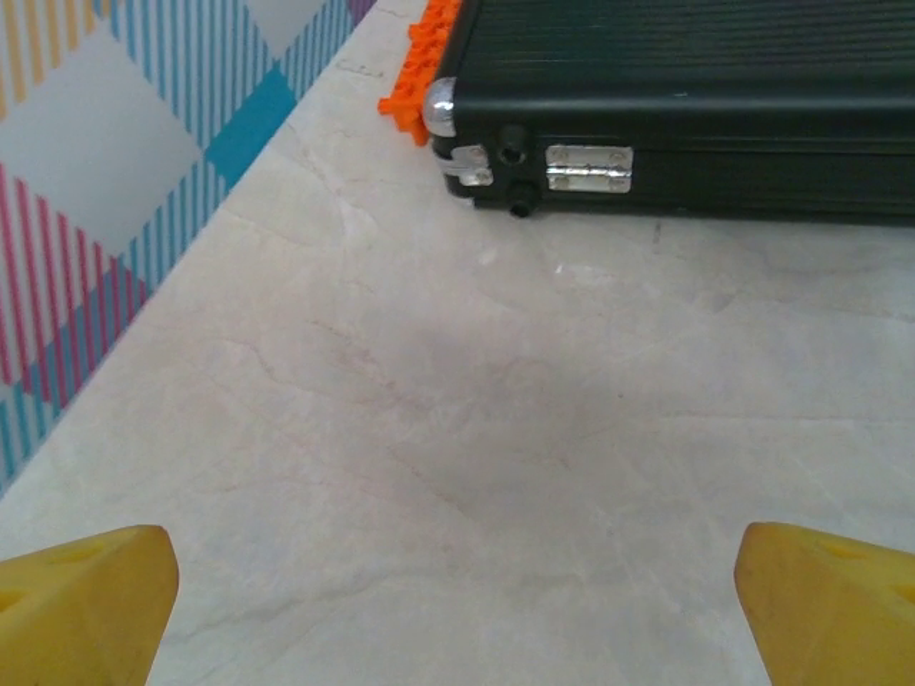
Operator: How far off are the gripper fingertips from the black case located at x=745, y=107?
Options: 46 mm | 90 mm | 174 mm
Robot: 174 mm
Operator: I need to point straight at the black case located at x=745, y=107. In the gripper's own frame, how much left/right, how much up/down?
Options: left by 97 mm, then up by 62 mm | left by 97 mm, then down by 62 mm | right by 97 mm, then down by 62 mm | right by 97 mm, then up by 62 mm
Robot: right by 97 mm, then up by 62 mm
